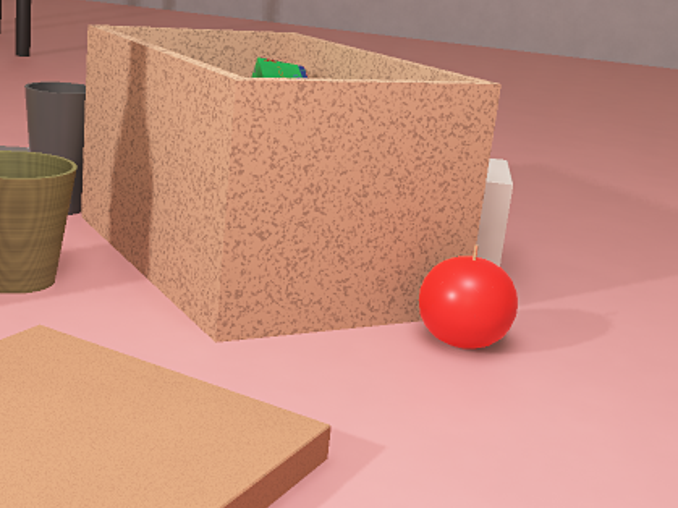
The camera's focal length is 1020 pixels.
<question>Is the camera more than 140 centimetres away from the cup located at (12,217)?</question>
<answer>no</answer>
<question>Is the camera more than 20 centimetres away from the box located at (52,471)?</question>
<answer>yes</answer>
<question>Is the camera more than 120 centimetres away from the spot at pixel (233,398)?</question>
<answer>no</answer>
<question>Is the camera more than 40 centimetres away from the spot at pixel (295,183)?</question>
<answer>yes</answer>
